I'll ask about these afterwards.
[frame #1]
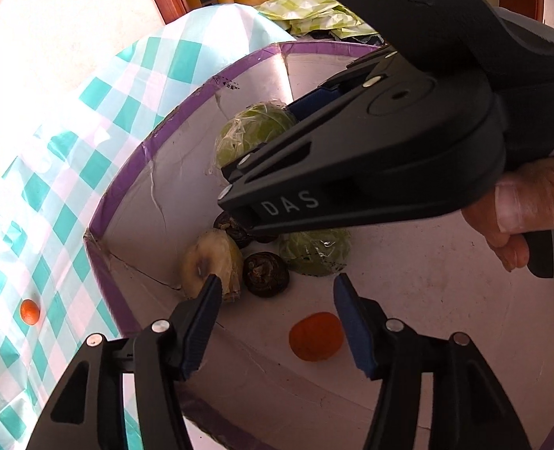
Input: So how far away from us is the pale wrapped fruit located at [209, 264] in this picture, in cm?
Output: 18 cm
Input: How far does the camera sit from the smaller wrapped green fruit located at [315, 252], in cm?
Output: 17 cm
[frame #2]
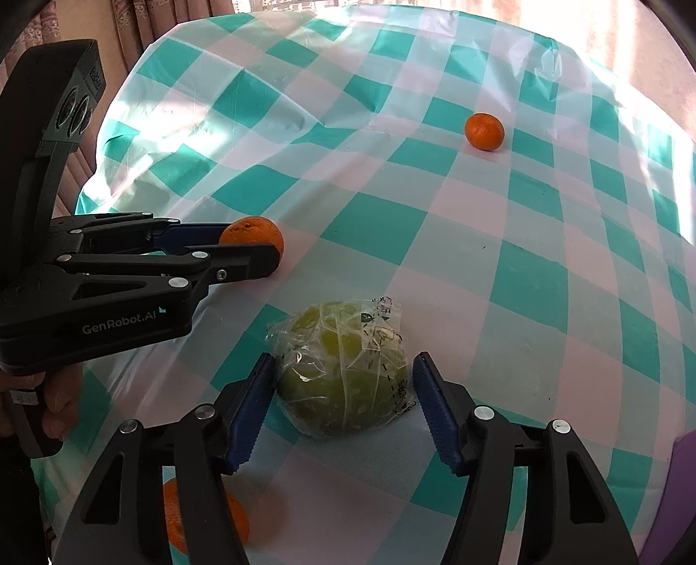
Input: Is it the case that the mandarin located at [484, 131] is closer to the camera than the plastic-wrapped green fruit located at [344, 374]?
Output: no
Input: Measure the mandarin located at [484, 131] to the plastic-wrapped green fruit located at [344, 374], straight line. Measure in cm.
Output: 27 cm
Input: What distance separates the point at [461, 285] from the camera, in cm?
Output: 15 cm
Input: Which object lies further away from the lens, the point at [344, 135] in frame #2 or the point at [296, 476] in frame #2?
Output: the point at [344, 135] in frame #2
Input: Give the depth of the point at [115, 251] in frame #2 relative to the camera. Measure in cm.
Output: 11 cm
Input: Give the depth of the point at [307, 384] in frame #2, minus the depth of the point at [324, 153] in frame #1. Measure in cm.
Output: 4 cm
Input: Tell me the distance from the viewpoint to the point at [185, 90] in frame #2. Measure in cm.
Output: 20 cm
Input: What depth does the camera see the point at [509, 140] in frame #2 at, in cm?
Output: 26 cm
